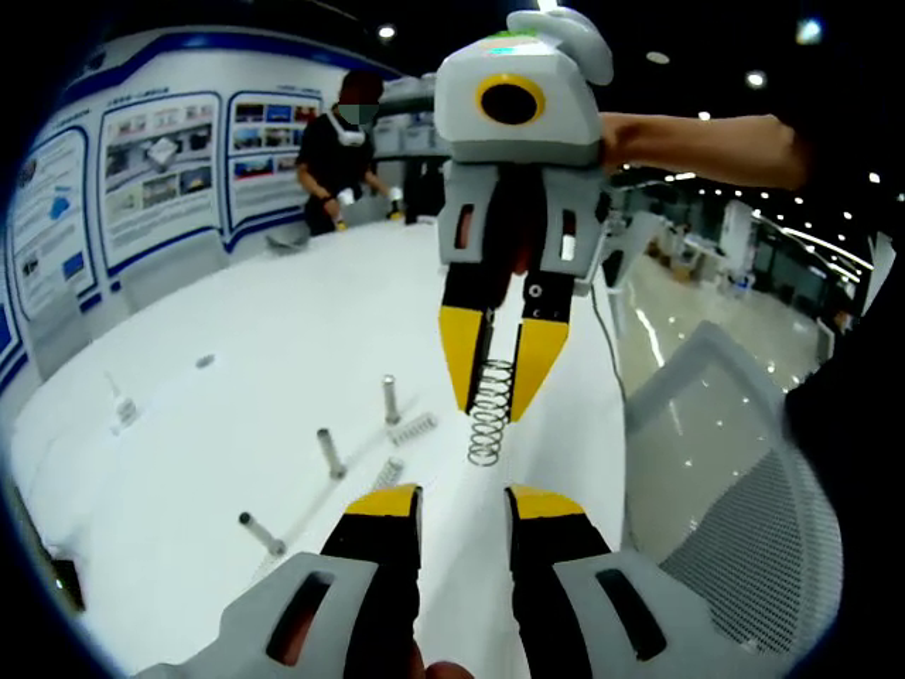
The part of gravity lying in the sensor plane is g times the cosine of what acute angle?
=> 30 degrees
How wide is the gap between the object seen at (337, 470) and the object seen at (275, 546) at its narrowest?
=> 3.2 inches
